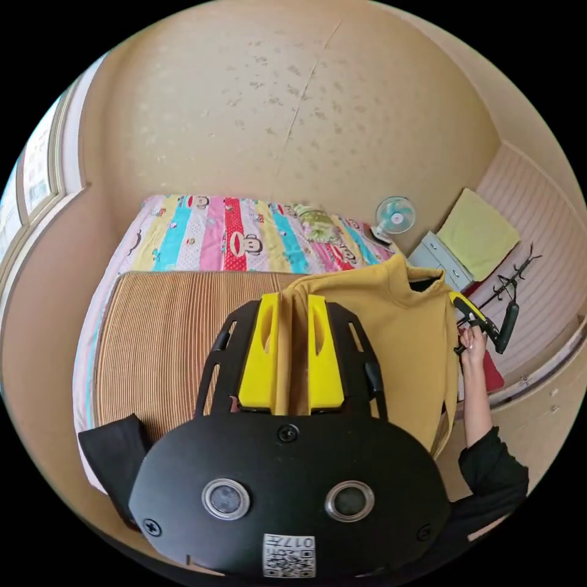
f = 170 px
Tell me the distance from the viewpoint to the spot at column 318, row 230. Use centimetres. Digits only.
121.1
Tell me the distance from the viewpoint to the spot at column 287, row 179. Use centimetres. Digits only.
119.5
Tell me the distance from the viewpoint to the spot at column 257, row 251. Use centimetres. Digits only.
90.9
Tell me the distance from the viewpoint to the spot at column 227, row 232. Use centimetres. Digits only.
93.8
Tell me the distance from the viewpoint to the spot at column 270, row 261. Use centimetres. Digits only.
89.2
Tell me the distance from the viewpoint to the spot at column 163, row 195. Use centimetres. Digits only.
98.7
